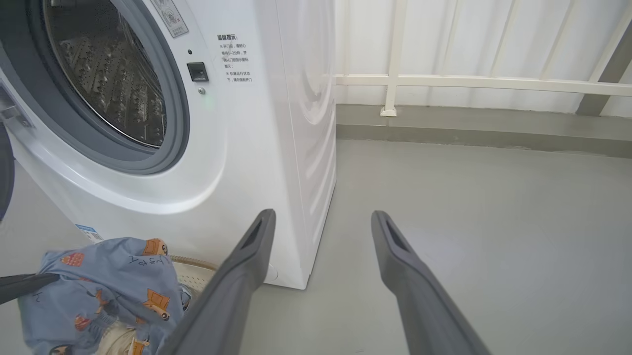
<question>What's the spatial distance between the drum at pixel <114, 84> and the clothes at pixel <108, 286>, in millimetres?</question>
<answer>421 millimetres</answer>
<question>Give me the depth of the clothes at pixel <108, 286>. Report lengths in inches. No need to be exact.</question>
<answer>11 inches</answer>
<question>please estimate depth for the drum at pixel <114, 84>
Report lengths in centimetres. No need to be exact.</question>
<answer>49 centimetres</answer>
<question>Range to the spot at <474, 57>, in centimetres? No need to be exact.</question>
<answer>90 centimetres</answer>
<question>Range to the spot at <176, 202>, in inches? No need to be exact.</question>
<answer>17 inches</answer>
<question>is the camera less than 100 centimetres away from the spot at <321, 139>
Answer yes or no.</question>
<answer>Yes</answer>
